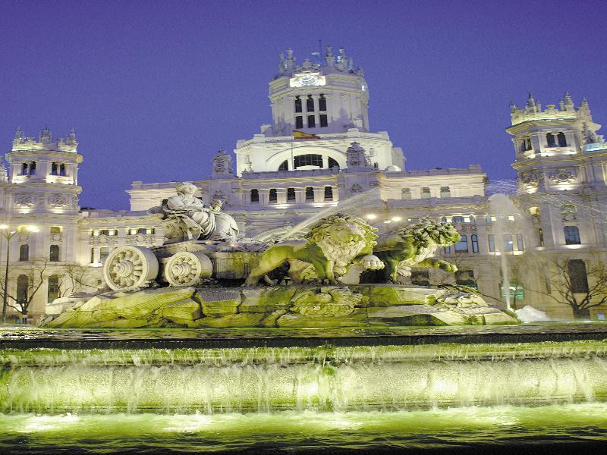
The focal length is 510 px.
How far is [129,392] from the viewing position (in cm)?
626

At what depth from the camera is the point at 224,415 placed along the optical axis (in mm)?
6121

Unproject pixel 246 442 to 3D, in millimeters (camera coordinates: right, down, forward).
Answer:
(-555, 2111, 4977)

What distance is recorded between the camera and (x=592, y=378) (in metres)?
6.44

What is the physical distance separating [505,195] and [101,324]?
57365 mm

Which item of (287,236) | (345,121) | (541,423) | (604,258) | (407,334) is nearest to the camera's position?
(541,423)

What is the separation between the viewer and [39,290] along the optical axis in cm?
5741

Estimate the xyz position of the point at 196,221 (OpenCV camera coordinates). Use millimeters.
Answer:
(-2711, -144, 12805)

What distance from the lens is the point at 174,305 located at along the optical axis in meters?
9.89

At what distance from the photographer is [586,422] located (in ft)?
18.1

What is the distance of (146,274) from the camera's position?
433 inches

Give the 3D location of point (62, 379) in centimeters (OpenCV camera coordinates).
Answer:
(-300, 189, 632)

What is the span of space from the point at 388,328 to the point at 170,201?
21.8 ft

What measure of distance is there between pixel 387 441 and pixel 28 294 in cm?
6172

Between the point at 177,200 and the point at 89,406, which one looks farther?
the point at 177,200

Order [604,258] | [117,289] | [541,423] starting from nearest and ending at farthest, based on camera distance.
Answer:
[541,423]
[117,289]
[604,258]

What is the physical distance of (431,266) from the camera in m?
12.1

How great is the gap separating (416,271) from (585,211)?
22793 millimetres

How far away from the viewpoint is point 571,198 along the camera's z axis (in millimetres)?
56531

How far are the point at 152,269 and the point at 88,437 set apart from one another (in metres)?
6.15

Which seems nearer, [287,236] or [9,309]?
[287,236]

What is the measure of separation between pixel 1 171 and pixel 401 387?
71485mm
